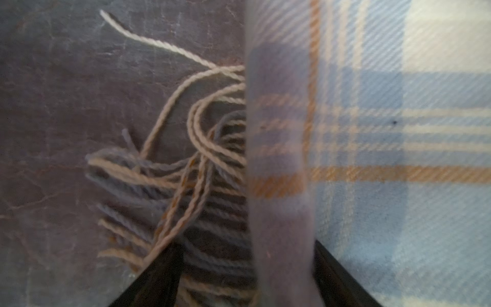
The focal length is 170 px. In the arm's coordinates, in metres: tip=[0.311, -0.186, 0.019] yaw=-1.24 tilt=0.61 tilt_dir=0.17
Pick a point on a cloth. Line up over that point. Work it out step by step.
Cloth: at (416, 130)
Where the gripper would land: (242, 244)
Gap right in the picture: about 0.080 m
Gap up in the picture: about 0.057 m
Picture right, in the arm's axes = (cos(yaw), sin(yaw)) = (cos(-1.24), sin(-1.24)) = (0.325, -0.946)
Picture up, in the arm's axes = (-sin(yaw), cos(yaw)) = (0.946, 0.325)
Move = gap right * picture right + gap up * picture up = 0.080 * (0.325, -0.946) + 0.057 * (0.946, 0.325) = (0.080, -0.057) m
New position = tip + move = (0.311, -0.186) + (0.080, -0.057) = (0.391, -0.243) m
Length of the move = sqrt(0.080^2 + (-0.057)^2) = 0.098 m
Lined up before the move (within 0.02 m)? 0.098 >= 0.02, so no
